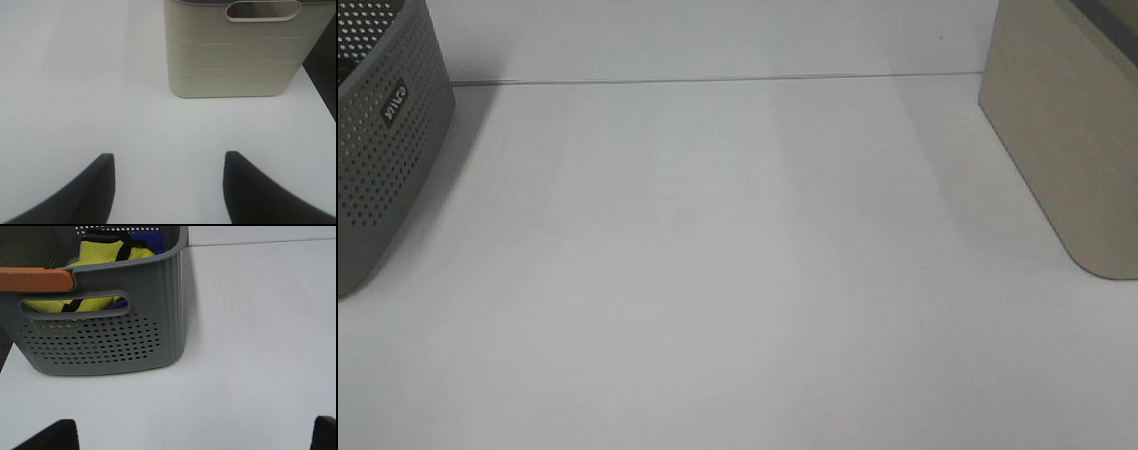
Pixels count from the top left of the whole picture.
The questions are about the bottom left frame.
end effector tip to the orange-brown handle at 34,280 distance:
24.8 centimetres
